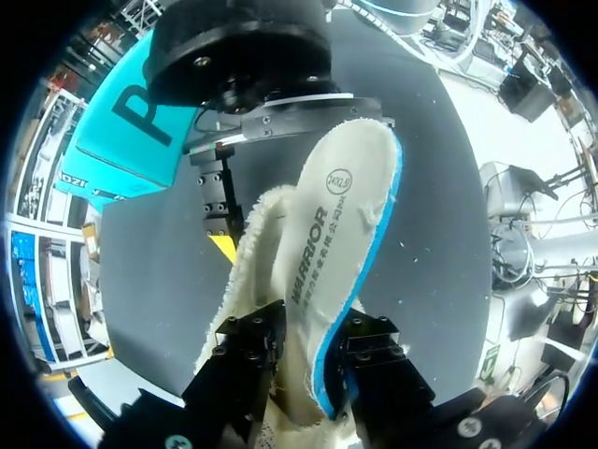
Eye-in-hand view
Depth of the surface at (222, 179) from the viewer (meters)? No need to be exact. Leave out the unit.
0.12
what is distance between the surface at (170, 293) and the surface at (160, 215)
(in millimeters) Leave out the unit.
100
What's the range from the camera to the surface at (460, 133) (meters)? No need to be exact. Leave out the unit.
0.16
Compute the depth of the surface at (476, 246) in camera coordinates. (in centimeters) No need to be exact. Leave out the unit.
14
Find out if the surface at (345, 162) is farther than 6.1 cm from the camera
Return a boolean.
True
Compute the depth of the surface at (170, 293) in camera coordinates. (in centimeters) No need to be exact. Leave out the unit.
19
